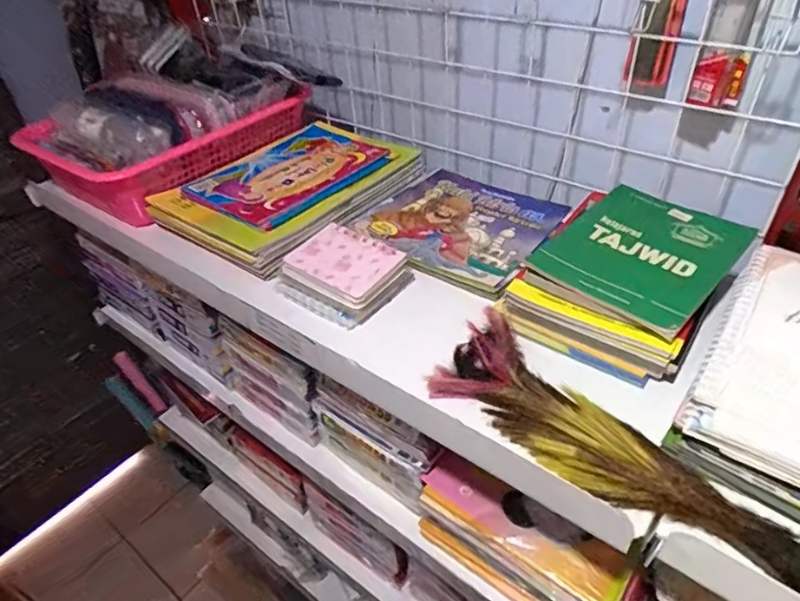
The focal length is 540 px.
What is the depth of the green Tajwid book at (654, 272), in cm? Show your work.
Endpoints: (526, 261), (756, 230)
Actual span ≈ 21.2 cm
Span in pixels = √((756 - 526)² + (261 - 230)²) = 232 px
Depth = focal length × actual span / span in pixels = 540 × 21.2 / 232 = 49.3 cm
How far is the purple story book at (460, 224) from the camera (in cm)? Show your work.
Endpoints: (353, 227), (568, 208)
Actual span ≈ 25.7 cm
Span in pixels = √((568 - 353)² + (227 - 208)²) = 216 px
Depth = focal length × actual span / span in pixels = 540 × 25.7 / 216 = 64.2 cm
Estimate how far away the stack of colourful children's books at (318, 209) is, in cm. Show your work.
Endpoints: (193, 243), (409, 145)
Actual span ≈ 31.1 cm
Span in pixels = √((409 - 193)² + (243 - 145)²) = 237 px
Depth = focal length × actual span / span in pixels = 540 × 31.1 / 237 = 70.9 cm
